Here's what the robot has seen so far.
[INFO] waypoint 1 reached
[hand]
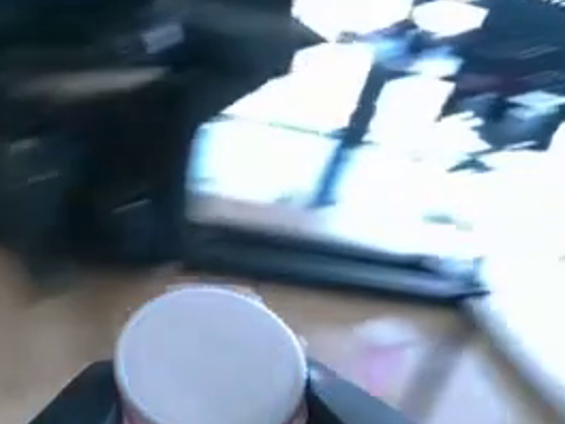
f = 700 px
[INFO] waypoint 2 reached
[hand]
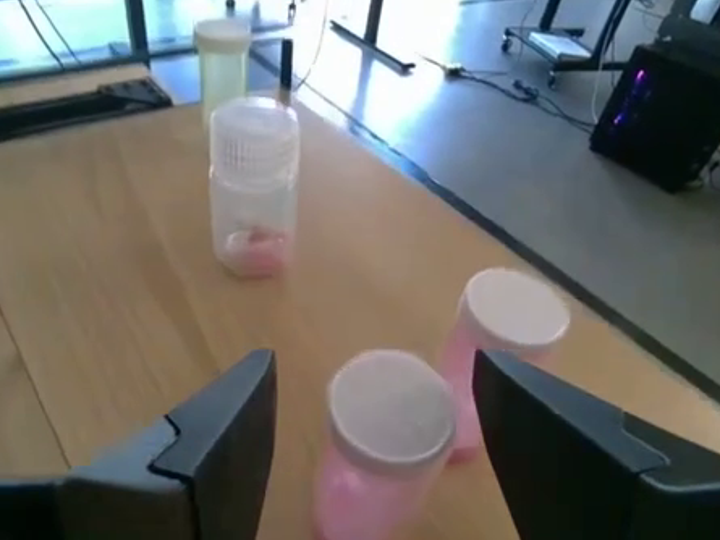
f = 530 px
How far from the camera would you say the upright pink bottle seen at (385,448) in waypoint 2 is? 0.100 m.
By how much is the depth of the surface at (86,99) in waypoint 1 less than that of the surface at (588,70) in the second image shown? 2.848 m.
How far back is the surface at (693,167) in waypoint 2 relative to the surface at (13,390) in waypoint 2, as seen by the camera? 2.020 m.
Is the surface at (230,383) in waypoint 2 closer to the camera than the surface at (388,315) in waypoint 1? Yes.
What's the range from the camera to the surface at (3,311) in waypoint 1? 0.454 m.
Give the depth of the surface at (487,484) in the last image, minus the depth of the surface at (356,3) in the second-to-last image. -2.596 m.
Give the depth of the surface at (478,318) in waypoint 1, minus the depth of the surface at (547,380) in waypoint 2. 0.591 m.
